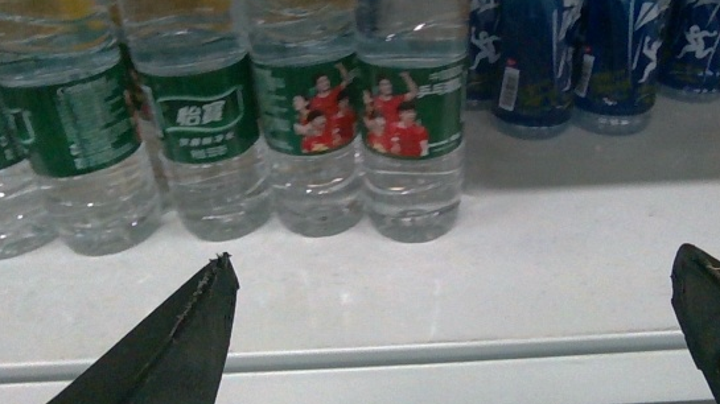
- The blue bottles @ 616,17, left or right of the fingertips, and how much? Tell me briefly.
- Close to 16.0 cm right.
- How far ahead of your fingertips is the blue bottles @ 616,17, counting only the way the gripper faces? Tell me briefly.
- 33.7 cm along the approach axis.
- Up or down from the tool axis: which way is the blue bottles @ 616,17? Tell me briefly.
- Move the gripper down.
